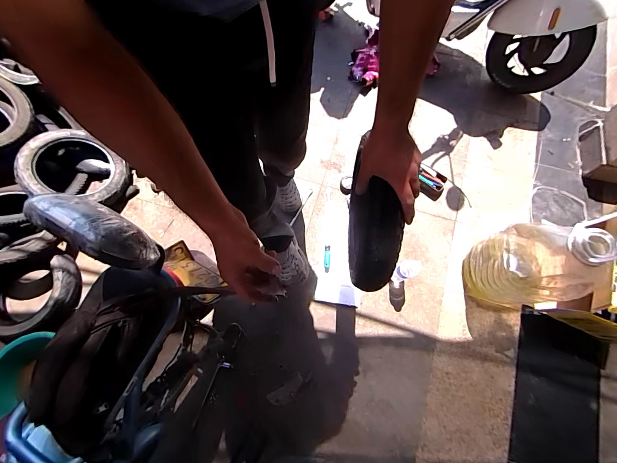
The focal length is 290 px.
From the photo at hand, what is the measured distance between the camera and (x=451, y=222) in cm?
124.0

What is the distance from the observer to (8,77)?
1.192 metres

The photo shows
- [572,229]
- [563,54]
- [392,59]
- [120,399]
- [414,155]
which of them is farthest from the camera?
[563,54]

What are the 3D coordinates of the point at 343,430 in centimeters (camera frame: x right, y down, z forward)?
(12.7, 70.9, 102.2)

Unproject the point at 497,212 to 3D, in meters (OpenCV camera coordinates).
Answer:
(0.813, -0.082, 1.231)

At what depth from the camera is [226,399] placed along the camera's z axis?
1045 mm

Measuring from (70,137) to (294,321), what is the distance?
1242 mm

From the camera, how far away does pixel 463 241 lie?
1212 millimetres

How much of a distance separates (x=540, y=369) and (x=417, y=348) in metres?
0.457

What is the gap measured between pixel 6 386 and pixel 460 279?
5.495ft

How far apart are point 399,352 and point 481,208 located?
70.7 centimetres

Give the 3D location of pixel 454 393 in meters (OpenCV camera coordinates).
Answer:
(0.532, 0.593, 1.047)

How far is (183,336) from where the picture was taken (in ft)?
3.453

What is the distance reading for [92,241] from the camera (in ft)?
1.183

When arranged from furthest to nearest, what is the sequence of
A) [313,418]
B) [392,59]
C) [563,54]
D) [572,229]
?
1. [563,54]
2. [313,418]
3. [572,229]
4. [392,59]

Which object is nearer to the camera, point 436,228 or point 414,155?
point 414,155

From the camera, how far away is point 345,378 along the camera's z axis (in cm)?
106.4

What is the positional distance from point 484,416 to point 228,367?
95.2cm

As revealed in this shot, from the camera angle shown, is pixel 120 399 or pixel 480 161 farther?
pixel 480 161

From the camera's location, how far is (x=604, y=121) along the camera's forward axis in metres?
1.223

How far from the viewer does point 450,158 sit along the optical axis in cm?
131.5

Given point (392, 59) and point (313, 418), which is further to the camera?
point (313, 418)

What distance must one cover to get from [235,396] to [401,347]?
0.648 m
